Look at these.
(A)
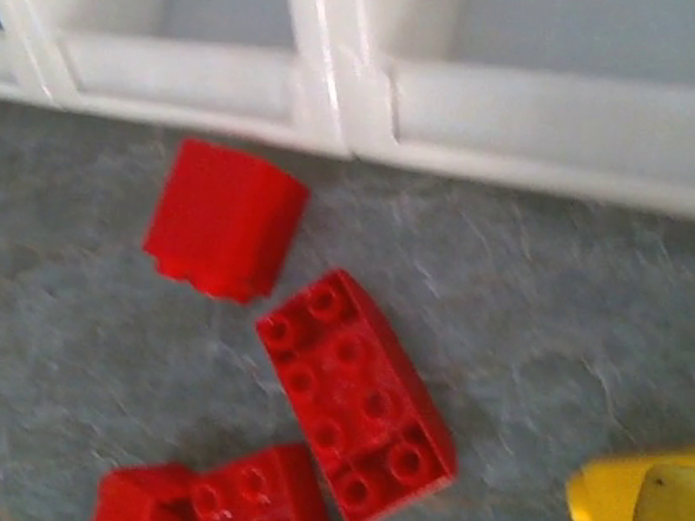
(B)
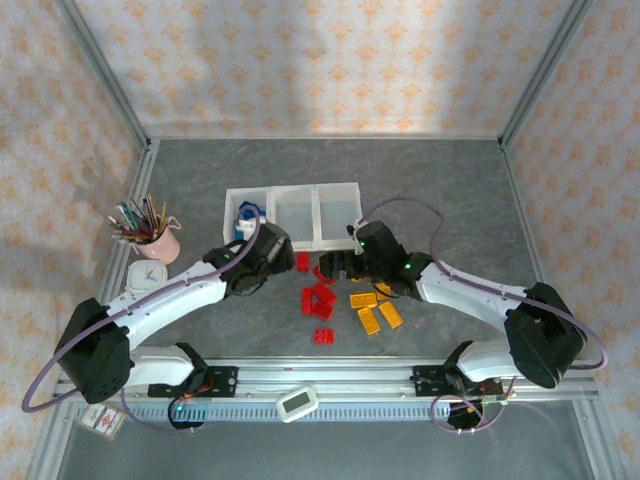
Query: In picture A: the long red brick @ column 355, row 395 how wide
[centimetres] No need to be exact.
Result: 4
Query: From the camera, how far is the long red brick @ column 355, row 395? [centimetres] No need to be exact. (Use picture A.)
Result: 17
